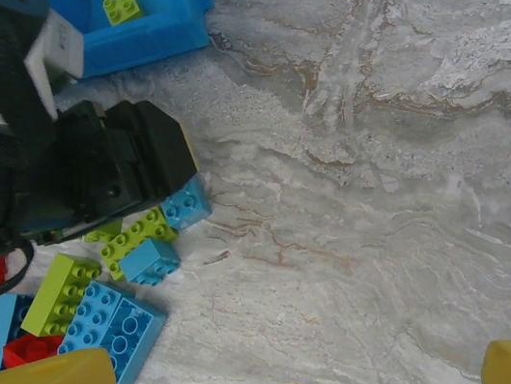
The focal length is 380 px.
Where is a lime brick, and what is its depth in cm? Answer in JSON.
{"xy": [48, 316], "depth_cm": 29.1}
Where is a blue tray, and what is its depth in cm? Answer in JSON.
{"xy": [171, 28], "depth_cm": 30.6}
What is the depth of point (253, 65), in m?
0.342
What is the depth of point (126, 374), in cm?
27.9
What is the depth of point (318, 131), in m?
0.313
